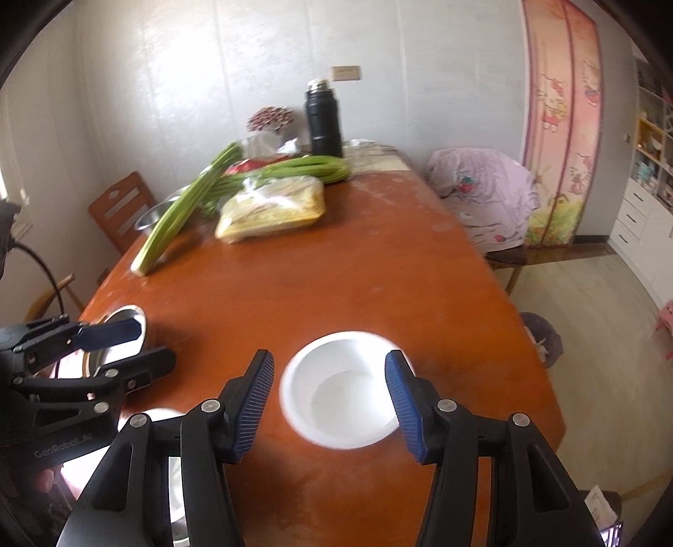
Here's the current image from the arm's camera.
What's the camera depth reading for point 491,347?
Looks like 262 millimetres.
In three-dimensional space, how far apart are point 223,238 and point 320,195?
Straight line: 221 millimetres.
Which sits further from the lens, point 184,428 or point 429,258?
Point 429,258.
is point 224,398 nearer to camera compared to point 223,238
yes
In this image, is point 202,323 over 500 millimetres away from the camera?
no
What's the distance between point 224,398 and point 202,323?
Looks like 301 millimetres.
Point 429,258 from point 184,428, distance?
Just about 397 millimetres.
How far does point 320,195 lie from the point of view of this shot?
Close to 532 millimetres.
